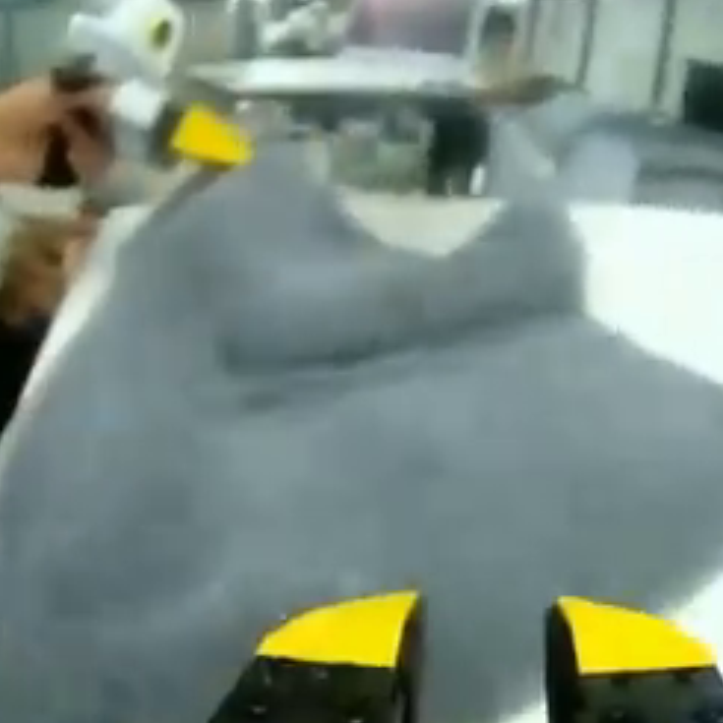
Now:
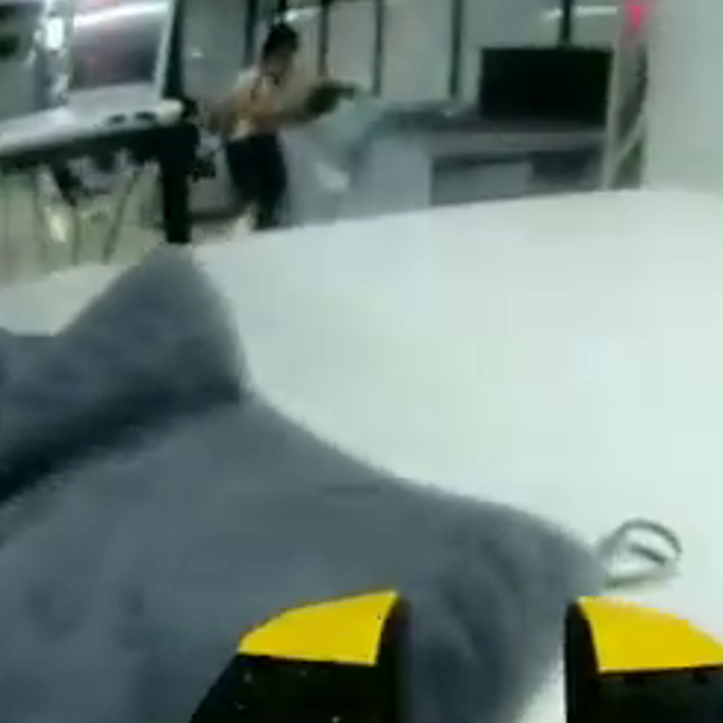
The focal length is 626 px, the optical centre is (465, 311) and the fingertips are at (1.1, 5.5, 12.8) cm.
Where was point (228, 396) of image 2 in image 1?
[568, 316]
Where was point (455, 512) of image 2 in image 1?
out of view
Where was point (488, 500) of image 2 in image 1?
out of view
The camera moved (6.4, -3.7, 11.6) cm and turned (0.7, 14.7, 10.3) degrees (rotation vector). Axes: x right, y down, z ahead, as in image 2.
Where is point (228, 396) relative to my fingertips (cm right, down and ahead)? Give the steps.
Same point in image 1: (568, 316)
Lens distortion: too large to triangulate
Estimated depth: about 24.8 cm
Right of the camera: about -10.0 cm
Down from the camera: about 3.6 cm
Offset = (right, down, depth) - fingertips = (-10.0, 3.6, 24.8) - (1.1, 5.5, 12.8) = (-11.1, -1.9, 12.0) cm
Between the fingers? no
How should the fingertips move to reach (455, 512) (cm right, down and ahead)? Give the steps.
Same point in image 1: out of view, so can't triangulate
Estimated depth: about 19.4 cm
Right of the camera: about -0.3 cm
Down from the camera: about 6.4 cm
Offset = (right, down, depth) - fingertips = (-0.3, 6.4, 19.4) - (1.1, 5.5, 12.8) = (-1.4, 0.9, 6.6) cm
Between the fingers? no
